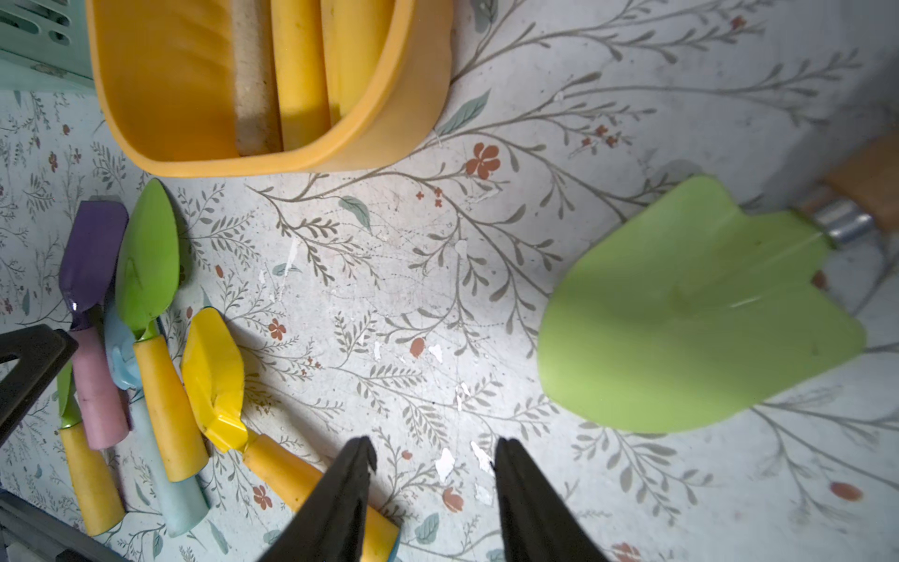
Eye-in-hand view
Query: right of the claw: the green trowel located at (691,321)?
Result: yes
Query: Is the target, the yellow plastic toy shovel located at (213,364), left or right of where the fingers are?
Result: left
Query: What's the remaining forward stroke to the green trowel located at (691,321) (centimeters)?
Result: 3.8 cm
Query: please estimate depth for the yellow plastic toy shovel located at (213,364)
(in centimeters)
Result: 20.2 cm
